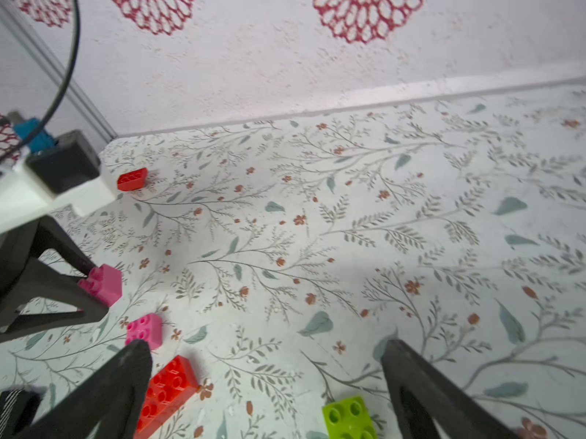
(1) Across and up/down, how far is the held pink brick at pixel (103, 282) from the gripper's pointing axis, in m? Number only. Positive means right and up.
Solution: -0.147, -0.060
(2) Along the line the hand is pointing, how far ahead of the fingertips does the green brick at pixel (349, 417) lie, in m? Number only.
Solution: 0.035
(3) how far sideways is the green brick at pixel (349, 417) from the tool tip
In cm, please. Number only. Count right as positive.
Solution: +5.9
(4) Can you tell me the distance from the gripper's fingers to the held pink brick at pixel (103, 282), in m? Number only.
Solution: 0.191
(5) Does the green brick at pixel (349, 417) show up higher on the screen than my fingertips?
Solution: no
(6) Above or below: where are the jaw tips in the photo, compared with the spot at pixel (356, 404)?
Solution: above
